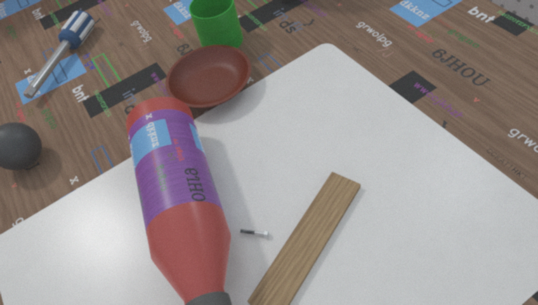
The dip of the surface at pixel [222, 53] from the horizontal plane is 48 degrees.
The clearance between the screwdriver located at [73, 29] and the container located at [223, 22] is 14cm.
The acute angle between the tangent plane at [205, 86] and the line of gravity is 90 degrees.
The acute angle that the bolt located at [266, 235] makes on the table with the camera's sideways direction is 12 degrees.
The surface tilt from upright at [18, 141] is 40 degrees.
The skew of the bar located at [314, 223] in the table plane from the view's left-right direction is 56 degrees.
